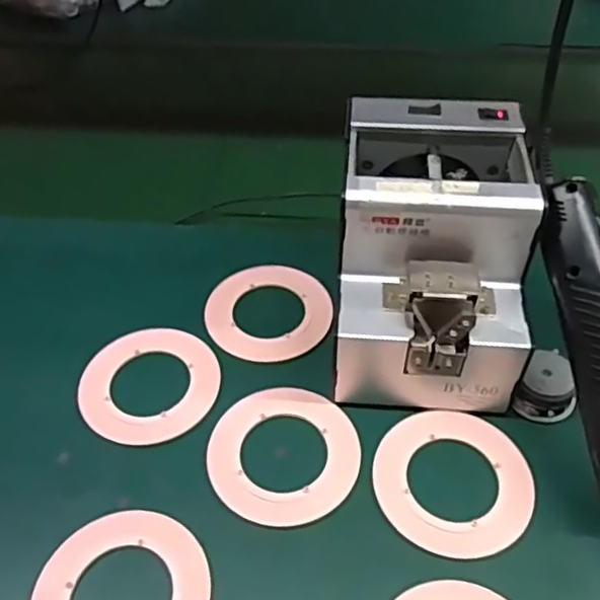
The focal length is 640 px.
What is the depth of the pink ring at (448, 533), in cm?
42.6
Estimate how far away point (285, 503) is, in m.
0.436
